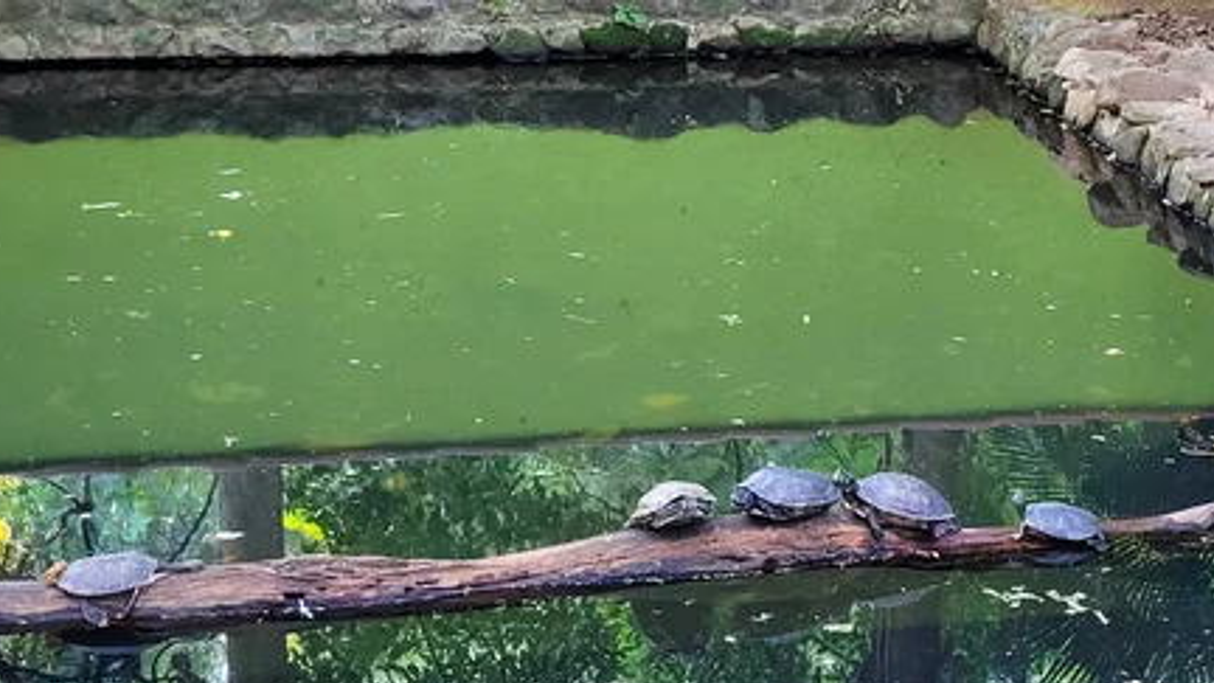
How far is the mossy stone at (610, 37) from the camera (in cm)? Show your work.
Endpoints: (581, 36), (645, 40)
Actual size ≈ 36.6 cm
Apparent size = √((645 − 581)² + (40 − 36)²) = 64 px
Focal length ≈ 1830 px
Depth = focal length × actual size / apparent size = 1830 × 36.6 / 64 = 1046.5 cm
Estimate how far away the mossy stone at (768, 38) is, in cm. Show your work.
Endpoints: (741, 37), (792, 37)
Actual size ≈ 30.2 cm
Apparent size = 792 − 741 = 51 px
Depth = focal length × actual size / apparent size = 1830 × 30.2 / 51 = 1083.6 cm
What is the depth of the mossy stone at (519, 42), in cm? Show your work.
Endpoints: (488, 45), (547, 45)
Actual size ≈ 33.0 cm
Apparent size = 547 − 488 = 59 px
Depth = focal length × actual size / apparent size = 1830 × 33.0 / 59 = 1023.6 cm
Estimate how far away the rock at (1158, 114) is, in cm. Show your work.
Endpoints: (1119, 114), (1208, 114)
Actual size ≈ 40.7 cm
Apparent size = 1208 − 1119 = 89 px
Depth = focal length × actual size / apparent size = 1830 × 40.7 / 89 = 836.9 cm
